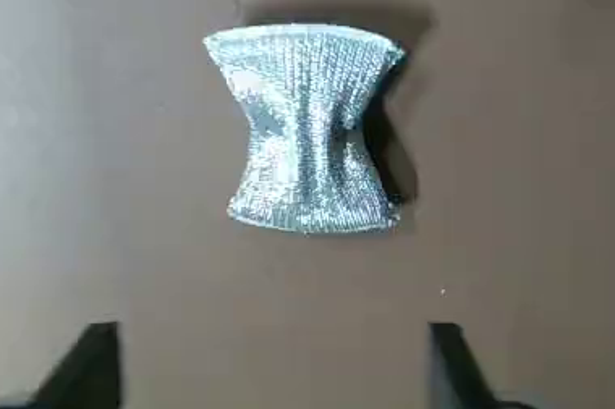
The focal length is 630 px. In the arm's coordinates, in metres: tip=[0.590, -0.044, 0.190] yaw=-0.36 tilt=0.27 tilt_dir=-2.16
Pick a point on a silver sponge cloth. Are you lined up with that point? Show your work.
Silver sponge cloth: pixel (306, 128)
Going straight down, the gripper lands at: (317, 104)
Offset right in the image ~ -0.006 m
Offset up in the image ~ -0.012 m
Image right, in the arm's axes = (cos(yaw), sin(yaw)) = (cos(-0.36), sin(-0.36)) = (0.936, -0.352)
Image up, in the arm's axes = (-sin(yaw), cos(yaw)) = (0.352, 0.936)
Move = offset right * image right + offset up * image up = -0.006 * (0.936, -0.352) + (-0.012) * (0.352, 0.936) = (-0.010, -0.009) m
New position = tip + move = (0.590, -0.044) + (-0.010, -0.009) = (0.580, -0.053) m
Distance to move = sqrt((-0.010)**2 + (-0.009)**2) = 0.013 m
Lined up (within 0.02 m)? 0.013 < 0.02, so yes
